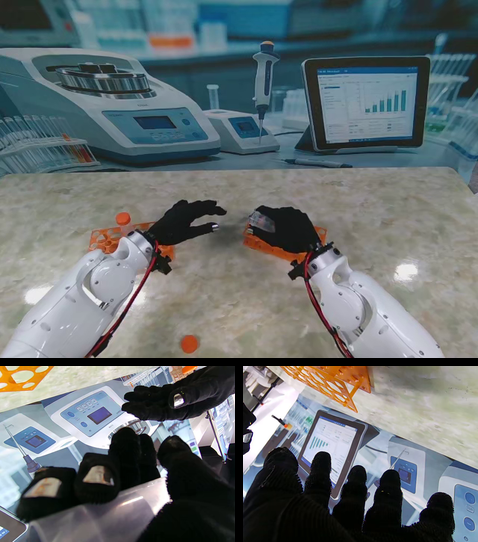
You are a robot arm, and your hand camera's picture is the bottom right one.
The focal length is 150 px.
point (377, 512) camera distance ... 4 inches
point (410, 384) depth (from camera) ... 9 inches
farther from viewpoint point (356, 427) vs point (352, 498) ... Point (356, 427)
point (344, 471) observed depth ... 27 inches
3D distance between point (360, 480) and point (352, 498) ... 1 inch
